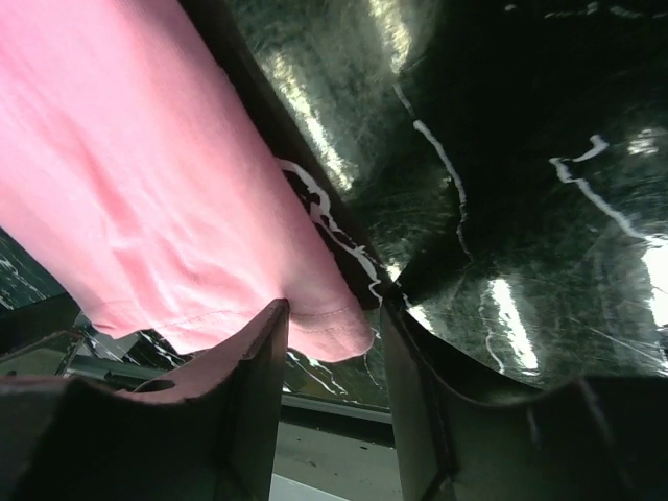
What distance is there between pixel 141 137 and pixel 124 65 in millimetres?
24

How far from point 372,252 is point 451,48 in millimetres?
67

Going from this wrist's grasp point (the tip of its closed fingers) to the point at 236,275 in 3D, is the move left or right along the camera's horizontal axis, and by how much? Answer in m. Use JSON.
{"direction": "left", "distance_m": 0.037}

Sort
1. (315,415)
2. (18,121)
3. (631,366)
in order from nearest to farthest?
(631,366), (18,121), (315,415)

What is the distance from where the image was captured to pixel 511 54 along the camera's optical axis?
7.9 centimetres

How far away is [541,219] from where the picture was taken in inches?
3.91

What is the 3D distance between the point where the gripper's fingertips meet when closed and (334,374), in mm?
71

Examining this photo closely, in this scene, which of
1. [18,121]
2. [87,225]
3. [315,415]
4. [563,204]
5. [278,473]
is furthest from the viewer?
[278,473]

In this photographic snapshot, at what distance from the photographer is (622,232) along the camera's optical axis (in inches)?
3.64

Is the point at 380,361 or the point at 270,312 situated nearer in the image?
the point at 270,312

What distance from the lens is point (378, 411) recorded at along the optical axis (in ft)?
0.722

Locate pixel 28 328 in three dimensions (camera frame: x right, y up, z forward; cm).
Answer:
(-21.9, -5.2, 28.6)

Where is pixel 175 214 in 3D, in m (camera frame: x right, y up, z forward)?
(-0.059, 0.015, 0.149)

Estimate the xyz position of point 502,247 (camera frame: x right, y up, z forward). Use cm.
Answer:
(4.4, 0.2, 11.0)

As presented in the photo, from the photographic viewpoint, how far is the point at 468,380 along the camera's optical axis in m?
0.075

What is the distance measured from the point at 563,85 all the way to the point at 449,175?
0.032 m

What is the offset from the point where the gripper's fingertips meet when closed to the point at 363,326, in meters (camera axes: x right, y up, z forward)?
(0.011, -0.007, 0.002)

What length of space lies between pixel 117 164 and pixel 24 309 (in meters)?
0.205

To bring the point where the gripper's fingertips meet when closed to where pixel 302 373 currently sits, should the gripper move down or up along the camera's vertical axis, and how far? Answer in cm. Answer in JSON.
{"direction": "down", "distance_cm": 4.5}

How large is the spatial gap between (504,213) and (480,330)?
0.162 feet

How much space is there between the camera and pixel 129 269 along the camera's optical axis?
0.194m

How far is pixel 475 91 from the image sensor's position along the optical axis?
0.282ft

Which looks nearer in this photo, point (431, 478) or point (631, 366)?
point (431, 478)

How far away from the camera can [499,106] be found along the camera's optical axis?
8.6 centimetres

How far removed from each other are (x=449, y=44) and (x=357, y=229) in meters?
0.061

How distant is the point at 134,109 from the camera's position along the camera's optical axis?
0.403ft
